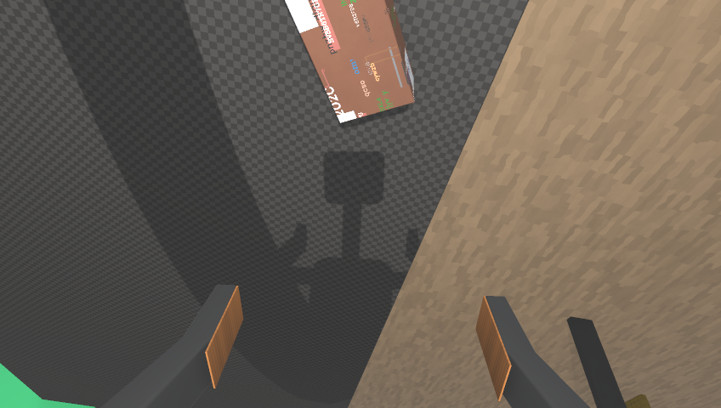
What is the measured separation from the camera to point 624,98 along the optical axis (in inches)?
45.47

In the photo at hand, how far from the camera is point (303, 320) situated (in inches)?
31.18

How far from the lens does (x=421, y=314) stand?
2091mm

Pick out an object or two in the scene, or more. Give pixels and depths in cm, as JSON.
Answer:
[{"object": "box", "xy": [356, 53], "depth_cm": 33.2}]

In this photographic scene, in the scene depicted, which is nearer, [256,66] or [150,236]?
[256,66]

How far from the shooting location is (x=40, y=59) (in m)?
0.432

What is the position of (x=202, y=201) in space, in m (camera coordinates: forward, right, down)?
(0.570, -0.237, -0.003)

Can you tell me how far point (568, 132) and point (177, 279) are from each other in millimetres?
1221

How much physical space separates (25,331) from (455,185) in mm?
1350

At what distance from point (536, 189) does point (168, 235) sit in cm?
126.4

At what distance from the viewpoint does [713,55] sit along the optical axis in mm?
1051

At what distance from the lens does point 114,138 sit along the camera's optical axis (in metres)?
0.500

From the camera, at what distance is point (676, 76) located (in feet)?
3.600

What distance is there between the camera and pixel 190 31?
395 mm

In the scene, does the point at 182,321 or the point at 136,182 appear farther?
the point at 182,321

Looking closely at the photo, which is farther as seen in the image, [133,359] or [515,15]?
[133,359]

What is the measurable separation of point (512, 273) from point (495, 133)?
79.8 cm

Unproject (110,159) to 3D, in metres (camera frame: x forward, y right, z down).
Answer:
(0.527, -0.346, -0.062)
